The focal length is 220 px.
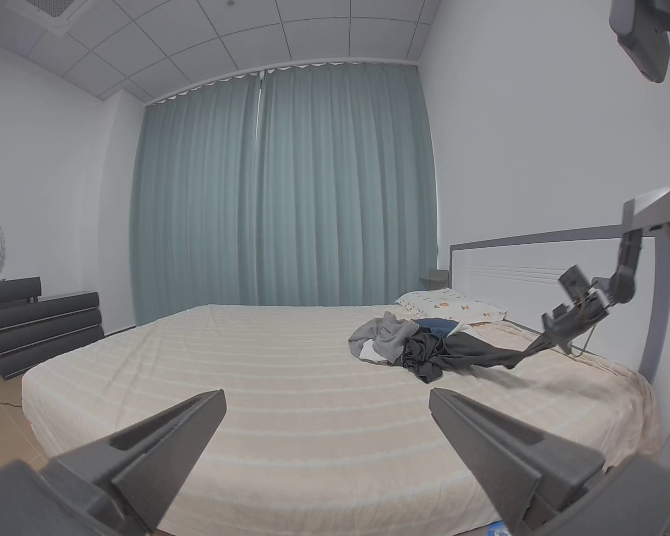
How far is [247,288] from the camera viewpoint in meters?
1.99

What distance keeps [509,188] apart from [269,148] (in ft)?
6.45

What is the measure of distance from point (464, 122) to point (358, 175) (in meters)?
0.98

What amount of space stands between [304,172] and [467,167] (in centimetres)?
134.6

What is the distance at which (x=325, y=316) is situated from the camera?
1363mm

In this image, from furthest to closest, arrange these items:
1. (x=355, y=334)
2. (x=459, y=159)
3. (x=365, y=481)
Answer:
(x=459, y=159), (x=355, y=334), (x=365, y=481)

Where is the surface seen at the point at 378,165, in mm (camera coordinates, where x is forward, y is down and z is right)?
(1954, -951, 401)

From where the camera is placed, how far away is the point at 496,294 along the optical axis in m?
1.08

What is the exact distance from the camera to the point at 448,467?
0.26 meters

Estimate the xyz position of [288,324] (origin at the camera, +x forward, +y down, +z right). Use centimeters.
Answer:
(115.9, 30.2, -25.0)

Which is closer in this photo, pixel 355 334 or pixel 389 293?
pixel 355 334

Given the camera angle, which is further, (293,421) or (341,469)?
(293,421)

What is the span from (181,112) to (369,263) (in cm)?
275.9

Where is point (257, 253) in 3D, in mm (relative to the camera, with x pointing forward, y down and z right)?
(1977, -144, -708)

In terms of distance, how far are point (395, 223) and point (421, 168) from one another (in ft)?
1.96

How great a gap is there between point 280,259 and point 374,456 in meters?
1.82

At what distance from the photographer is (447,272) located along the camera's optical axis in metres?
1.73

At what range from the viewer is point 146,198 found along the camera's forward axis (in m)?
1.99

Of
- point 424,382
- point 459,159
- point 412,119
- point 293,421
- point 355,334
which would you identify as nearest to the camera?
point 293,421

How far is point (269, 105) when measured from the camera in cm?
195.3

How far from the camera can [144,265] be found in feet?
6.58

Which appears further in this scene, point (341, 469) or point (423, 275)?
point (423, 275)

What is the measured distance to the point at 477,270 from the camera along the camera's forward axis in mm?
1281
